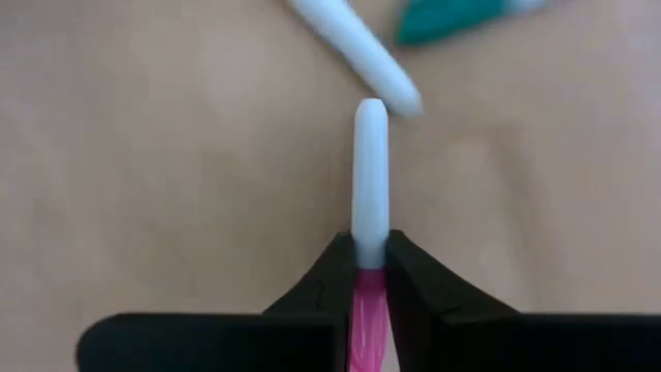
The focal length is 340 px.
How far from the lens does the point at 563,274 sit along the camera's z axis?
0.131m

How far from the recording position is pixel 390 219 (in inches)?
4.69

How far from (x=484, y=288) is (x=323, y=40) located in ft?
0.354

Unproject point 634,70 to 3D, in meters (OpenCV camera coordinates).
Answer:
(0.116, -0.045, 0.127)

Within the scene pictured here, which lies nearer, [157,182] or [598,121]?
[157,182]

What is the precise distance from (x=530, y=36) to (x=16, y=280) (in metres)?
0.191

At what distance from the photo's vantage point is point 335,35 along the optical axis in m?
0.107

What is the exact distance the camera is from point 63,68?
0.099m

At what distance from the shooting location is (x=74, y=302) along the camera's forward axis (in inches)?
4.22

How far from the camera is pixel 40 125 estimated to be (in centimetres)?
10.0

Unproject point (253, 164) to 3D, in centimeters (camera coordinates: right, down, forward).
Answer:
(-2.6, -0.8, 11.1)

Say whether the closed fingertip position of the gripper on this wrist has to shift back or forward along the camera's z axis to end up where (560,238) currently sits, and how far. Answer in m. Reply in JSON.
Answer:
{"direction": "forward", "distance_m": 0.021}

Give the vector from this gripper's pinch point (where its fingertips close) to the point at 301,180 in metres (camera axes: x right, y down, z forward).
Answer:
(-0.021, -0.021, 0.004)

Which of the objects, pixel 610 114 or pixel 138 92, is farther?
pixel 610 114

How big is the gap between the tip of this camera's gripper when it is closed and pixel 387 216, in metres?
0.015

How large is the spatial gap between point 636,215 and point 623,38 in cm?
6.9

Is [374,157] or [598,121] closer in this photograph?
[374,157]

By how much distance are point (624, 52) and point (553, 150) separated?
1.81 inches

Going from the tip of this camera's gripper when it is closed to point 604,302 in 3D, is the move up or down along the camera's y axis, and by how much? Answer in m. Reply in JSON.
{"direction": "down", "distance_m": 0.028}

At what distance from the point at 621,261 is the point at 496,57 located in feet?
0.320

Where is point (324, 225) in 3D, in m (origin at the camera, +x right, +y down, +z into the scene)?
(-0.002, 0.013, 0.116)

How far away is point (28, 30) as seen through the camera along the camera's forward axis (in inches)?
3.83

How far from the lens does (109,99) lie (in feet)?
0.335

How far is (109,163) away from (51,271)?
39mm

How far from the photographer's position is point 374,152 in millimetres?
102
